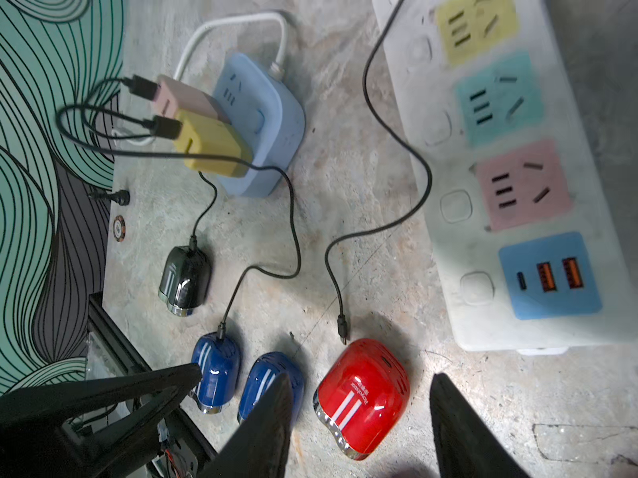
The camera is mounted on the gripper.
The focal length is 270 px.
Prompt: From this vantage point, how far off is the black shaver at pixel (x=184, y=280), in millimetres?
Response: Looks like 292 millimetres.

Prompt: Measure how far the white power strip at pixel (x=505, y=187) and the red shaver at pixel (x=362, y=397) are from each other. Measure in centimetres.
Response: 14.7 centimetres

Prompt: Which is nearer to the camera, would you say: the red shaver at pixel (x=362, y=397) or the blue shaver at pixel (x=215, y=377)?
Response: The closer one is the red shaver.

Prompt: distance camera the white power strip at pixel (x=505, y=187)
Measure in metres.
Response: Roughly 0.132 metres.

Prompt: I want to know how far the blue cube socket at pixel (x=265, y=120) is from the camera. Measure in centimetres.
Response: About 21.4 centimetres.

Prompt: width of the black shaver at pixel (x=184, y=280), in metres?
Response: Best guess: 0.050 metres.

